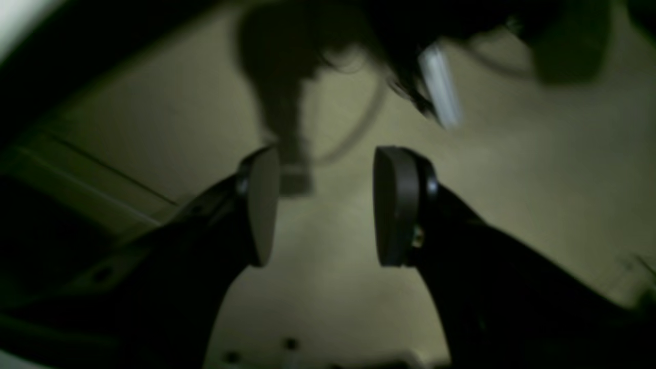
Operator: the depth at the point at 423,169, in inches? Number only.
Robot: 3.3
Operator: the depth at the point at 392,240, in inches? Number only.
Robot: 3.5
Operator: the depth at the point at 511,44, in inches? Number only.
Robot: 8.7
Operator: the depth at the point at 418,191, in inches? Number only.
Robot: 3.3
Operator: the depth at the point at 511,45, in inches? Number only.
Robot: 8.7
